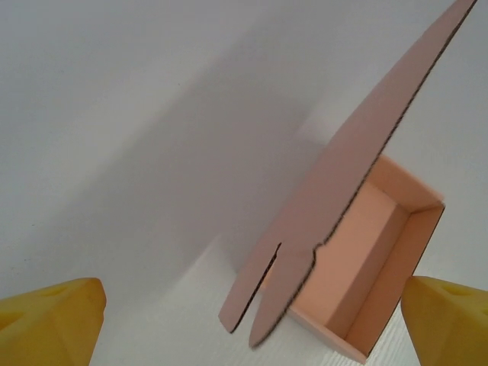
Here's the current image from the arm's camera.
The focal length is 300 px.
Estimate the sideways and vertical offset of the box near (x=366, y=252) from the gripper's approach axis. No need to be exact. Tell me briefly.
The gripper should go 10cm to the right and 9cm down.
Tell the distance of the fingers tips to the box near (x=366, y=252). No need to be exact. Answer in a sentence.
From the end effector fingertips to the box near (x=366, y=252) it is 20cm.
